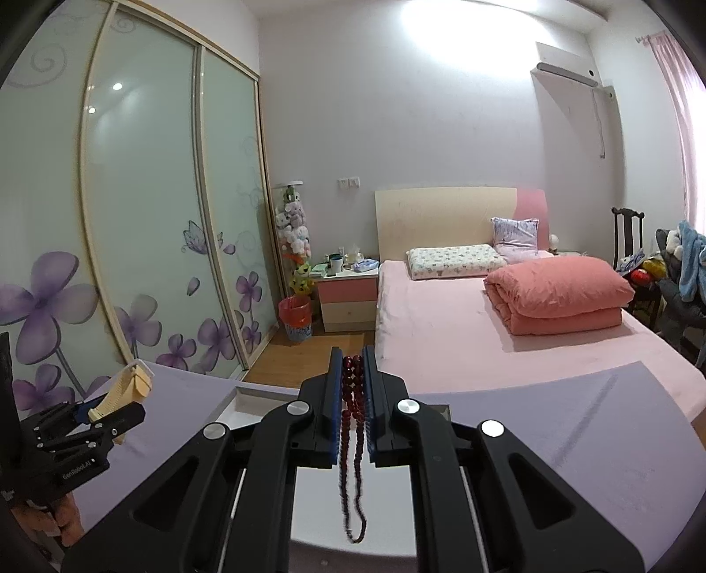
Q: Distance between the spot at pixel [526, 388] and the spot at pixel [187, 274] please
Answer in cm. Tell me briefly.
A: About 146.7 cm, straight-line.
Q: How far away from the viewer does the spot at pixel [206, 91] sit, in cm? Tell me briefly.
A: Maybe 119.6 cm.
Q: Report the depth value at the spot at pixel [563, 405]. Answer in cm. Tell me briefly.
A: 28.2 cm or so.
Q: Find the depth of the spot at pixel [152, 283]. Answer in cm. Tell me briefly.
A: 98.8 cm or so.
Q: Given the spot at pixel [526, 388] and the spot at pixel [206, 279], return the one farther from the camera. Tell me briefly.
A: The spot at pixel [206, 279] is the more distant one.
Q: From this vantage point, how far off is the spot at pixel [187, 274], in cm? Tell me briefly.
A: Maybe 124.0 cm.
